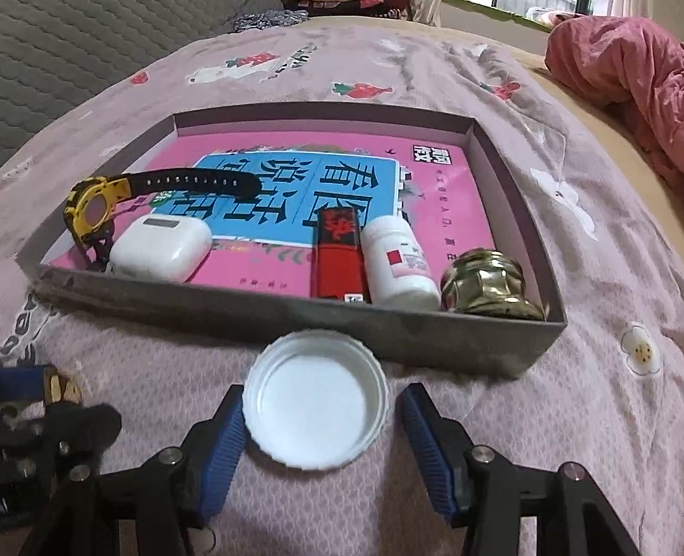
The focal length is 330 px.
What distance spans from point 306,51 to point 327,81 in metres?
0.205

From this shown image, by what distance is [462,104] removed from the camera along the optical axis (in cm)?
35.8

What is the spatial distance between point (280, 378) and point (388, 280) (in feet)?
0.177

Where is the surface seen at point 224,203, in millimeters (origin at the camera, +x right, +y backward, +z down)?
(-77, -203, -50)

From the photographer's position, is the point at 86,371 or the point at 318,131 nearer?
the point at 86,371

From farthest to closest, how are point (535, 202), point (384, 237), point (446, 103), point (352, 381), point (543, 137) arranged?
point (446, 103)
point (543, 137)
point (535, 202)
point (384, 237)
point (352, 381)

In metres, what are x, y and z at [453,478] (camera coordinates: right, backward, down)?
(0.028, -0.066, 0.048)

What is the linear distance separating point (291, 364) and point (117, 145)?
1.181 ft

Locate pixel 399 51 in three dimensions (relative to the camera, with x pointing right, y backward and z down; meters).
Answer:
(0.111, -0.503, -0.429)

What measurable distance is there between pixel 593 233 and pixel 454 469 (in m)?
0.247

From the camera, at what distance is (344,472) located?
10.1cm

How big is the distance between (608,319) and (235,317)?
0.207 meters

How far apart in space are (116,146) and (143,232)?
9.85 inches

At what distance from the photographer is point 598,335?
146 millimetres

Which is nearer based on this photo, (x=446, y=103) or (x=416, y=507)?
(x=416, y=507)

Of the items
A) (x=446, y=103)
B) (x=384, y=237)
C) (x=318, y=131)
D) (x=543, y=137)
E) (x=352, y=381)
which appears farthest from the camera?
(x=446, y=103)

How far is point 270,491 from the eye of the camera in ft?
0.318

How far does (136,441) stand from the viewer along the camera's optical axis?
0.107 m

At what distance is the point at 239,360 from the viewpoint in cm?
12.6

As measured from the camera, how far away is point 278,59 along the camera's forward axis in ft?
1.569

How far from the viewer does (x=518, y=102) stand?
374 millimetres

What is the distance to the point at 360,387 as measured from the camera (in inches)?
4.42

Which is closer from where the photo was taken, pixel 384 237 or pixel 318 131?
pixel 384 237
